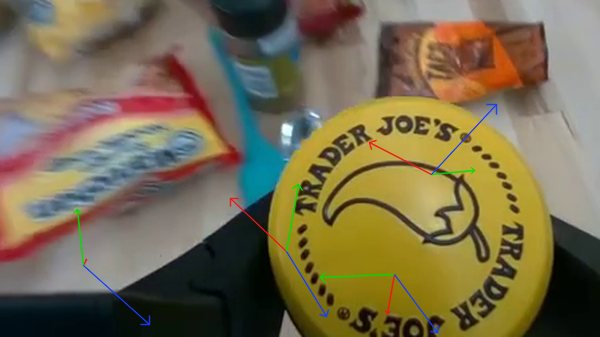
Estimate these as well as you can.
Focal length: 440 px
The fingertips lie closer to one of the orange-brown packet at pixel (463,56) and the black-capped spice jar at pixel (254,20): the black-capped spice jar.
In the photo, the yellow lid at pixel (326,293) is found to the left of the gripper.
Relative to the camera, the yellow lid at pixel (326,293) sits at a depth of 0.07 meters.
